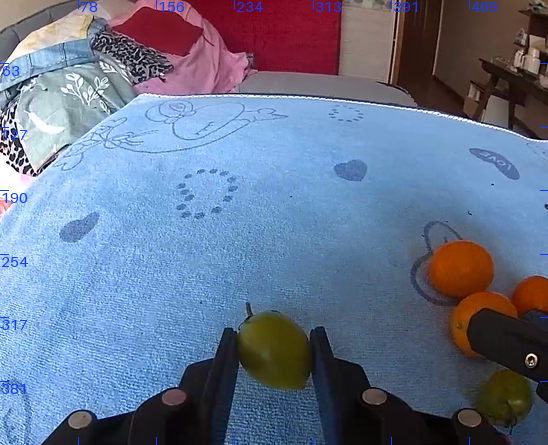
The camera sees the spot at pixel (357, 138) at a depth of 33.6 cm.
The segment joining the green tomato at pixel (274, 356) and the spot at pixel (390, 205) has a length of 17.9 cm.
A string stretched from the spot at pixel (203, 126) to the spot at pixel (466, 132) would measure 36.9 cm.
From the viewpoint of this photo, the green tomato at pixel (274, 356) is 10.3 cm away.
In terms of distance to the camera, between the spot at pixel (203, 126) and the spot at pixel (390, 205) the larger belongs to the spot at pixel (203, 126).
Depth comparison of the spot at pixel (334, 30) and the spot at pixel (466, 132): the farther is the spot at pixel (334, 30).
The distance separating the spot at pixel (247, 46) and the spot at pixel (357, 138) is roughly 283.6 cm.
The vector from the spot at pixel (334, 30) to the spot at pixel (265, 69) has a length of 75.1 cm.
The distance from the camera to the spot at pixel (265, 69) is 277.1 cm.
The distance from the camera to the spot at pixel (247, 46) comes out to 266.9 cm.
